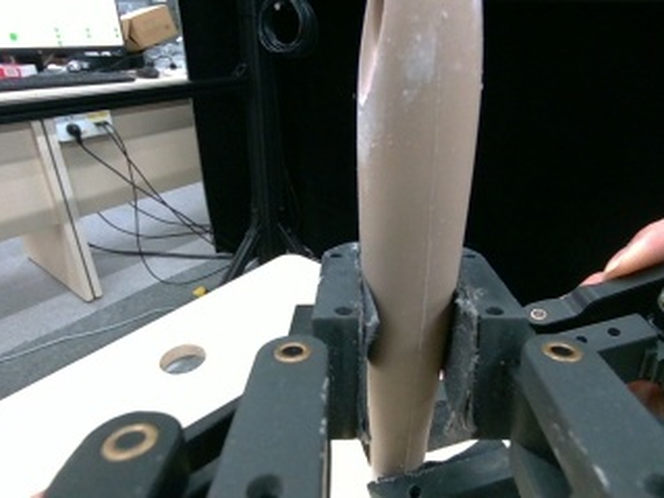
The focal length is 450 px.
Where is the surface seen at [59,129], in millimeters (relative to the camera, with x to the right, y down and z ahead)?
(-862, -378, 1482)

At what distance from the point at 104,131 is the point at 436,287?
1732mm

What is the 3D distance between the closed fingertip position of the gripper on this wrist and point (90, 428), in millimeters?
420

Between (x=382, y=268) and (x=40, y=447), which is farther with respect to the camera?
(x=40, y=447)

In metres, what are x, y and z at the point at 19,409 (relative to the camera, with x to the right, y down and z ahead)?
(-0.295, 0.152, 0.445)

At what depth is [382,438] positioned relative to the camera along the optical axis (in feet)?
0.34

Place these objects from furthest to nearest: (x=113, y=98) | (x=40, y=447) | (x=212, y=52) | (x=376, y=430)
1. (x=212, y=52)
2. (x=113, y=98)
3. (x=40, y=447)
4. (x=376, y=430)

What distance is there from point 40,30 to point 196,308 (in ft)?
5.16

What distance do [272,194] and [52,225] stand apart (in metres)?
0.76

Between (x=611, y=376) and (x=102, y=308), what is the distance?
1924 mm

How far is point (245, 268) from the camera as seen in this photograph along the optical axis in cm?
174.8

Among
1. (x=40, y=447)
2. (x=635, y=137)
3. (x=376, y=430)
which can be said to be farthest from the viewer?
(x=635, y=137)

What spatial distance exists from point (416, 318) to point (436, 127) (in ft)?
0.12

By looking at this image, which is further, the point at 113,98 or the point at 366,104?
the point at 113,98

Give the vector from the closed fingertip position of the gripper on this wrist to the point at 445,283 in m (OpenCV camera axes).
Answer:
(0.004, -0.001, -0.029)

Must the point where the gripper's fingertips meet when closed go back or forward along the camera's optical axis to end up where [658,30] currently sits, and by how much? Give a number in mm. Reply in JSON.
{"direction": "forward", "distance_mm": 707}

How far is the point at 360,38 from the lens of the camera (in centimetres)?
121.7

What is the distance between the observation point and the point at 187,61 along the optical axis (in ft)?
4.29

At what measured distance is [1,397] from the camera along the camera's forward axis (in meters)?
1.37

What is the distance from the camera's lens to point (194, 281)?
1908mm

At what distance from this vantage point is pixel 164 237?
2.23 meters

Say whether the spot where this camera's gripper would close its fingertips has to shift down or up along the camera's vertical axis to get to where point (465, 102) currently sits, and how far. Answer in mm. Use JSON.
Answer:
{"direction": "up", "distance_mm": 31}

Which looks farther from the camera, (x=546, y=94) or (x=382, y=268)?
(x=546, y=94)

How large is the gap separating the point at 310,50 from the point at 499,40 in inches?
20.47

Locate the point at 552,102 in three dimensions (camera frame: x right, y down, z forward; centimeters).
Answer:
(50.1, -33.2, 98.5)

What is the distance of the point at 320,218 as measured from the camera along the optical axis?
159.3cm

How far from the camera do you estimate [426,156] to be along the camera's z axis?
0.241 ft
